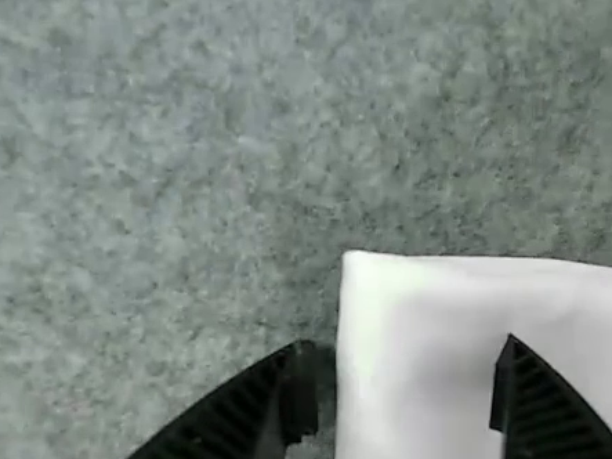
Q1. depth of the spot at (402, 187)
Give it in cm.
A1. 14.0 cm.

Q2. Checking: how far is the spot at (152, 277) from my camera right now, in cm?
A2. 13.9 cm.

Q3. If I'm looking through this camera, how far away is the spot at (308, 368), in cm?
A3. 12.3 cm.

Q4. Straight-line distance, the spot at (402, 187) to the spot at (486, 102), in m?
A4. 0.026 m.

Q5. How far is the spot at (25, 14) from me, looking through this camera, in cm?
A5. 13.3 cm.

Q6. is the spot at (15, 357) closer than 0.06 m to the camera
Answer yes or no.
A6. No.

